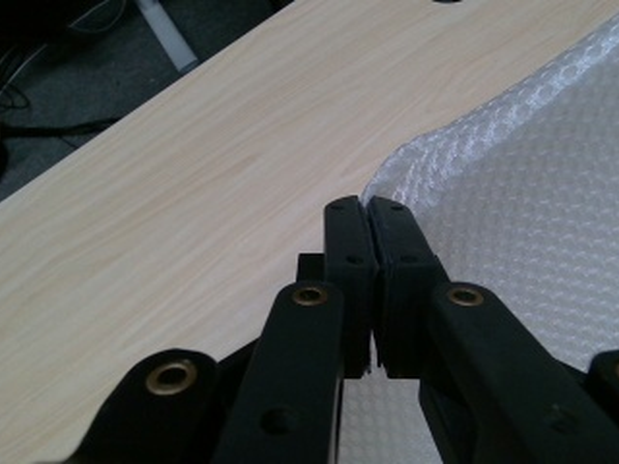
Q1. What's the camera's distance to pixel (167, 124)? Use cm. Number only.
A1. 34.0

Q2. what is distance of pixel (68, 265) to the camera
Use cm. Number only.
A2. 31.0

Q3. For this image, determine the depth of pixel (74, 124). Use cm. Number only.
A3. 134.9

